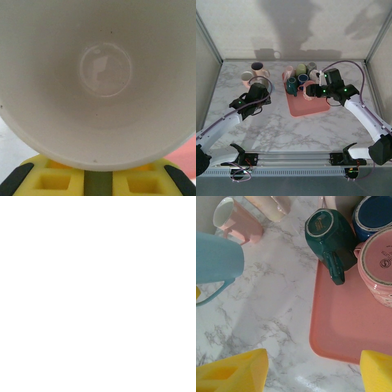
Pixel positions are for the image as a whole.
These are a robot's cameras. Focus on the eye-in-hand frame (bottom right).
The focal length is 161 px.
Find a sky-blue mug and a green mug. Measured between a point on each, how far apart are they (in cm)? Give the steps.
Sky-blue mug: at (210, 257), depth: about 22.8 cm
Green mug: at (330, 231), depth: about 23.9 cm
Difference across the image: about 17.7 cm
Depth difference = 23.9 - 22.8 = 1.1 cm
Distance = sqrt(difference across the image^2 + depth difference^2) = sqrt(17.7^2 + 1.1^2) = 17.7 cm
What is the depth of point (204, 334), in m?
0.517
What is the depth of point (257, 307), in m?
0.433
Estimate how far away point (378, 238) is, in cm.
19.6
